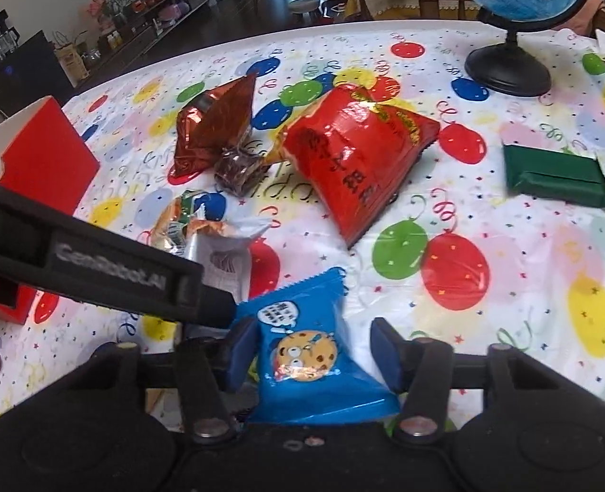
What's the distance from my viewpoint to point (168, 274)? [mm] 99 mm
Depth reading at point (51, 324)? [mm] 234 mm
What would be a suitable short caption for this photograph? Snack packets on a festive tablecloth
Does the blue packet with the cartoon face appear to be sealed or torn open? Sealed
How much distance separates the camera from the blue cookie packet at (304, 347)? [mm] 133 mm
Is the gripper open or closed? The gripper is open.
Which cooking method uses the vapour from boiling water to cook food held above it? Steaming
